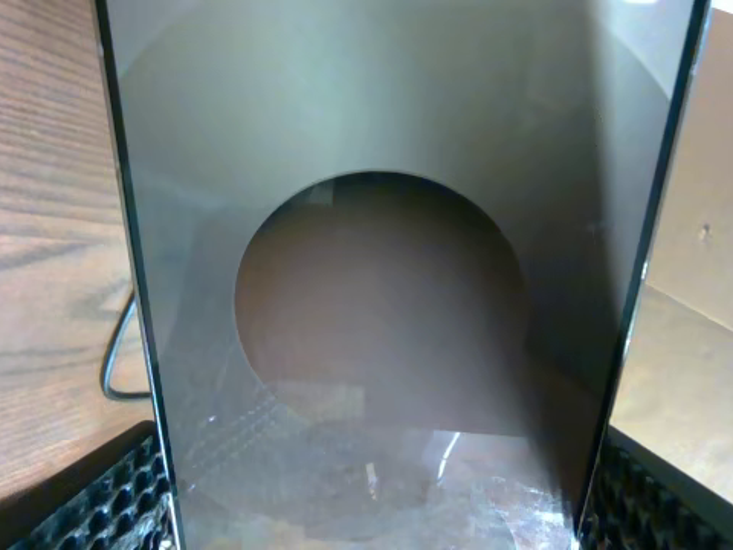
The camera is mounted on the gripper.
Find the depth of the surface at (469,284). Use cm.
7.7 cm

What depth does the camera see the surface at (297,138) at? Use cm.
7.1 cm

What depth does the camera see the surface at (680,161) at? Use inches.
32.3 in

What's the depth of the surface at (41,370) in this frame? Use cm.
29.9 cm

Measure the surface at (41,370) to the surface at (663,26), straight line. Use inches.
13.5 in

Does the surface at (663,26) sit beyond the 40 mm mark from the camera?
yep

